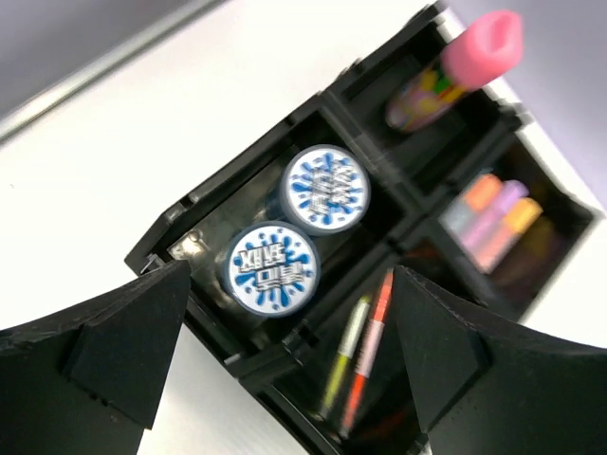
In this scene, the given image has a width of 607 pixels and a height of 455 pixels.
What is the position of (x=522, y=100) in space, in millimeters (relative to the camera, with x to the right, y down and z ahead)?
(251, -150, 423)

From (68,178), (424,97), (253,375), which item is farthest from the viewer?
(424,97)

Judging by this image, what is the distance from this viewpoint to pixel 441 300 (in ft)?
0.338

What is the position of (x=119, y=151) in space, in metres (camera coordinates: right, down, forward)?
(-0.147, -0.064, 0.296)

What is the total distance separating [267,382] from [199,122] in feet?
0.707

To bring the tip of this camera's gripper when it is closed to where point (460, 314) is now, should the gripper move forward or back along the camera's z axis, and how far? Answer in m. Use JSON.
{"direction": "back", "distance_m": 0.057}

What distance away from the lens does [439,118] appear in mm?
385

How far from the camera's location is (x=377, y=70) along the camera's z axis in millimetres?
302

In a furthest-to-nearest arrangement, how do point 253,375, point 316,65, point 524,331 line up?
point 316,65, point 253,375, point 524,331

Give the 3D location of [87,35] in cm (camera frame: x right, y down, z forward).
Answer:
(-17.7, -16.1, 30.3)

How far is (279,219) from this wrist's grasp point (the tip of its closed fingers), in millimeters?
140

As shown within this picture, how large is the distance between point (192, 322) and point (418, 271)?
0.628 ft

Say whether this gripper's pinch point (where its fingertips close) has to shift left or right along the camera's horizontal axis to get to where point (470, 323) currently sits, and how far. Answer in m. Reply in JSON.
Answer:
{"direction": "right", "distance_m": 0.045}

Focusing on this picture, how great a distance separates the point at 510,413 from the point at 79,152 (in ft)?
1.052

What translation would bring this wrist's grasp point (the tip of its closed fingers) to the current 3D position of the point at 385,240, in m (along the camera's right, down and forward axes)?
(0.064, -0.010, 0.116)

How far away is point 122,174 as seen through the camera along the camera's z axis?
0.294 meters

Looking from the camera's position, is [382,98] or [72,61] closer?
[72,61]

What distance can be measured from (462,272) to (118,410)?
25.0cm

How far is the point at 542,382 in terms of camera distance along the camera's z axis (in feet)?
0.182

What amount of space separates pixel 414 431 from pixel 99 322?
0.852ft

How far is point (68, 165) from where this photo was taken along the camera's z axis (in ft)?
0.932

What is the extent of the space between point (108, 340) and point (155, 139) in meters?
0.248

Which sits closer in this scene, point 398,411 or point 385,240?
point 385,240

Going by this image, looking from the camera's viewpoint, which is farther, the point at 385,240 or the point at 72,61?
the point at 72,61

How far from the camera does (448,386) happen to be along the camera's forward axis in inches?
3.58

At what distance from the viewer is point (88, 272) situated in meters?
0.279

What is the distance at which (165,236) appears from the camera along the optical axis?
246 mm
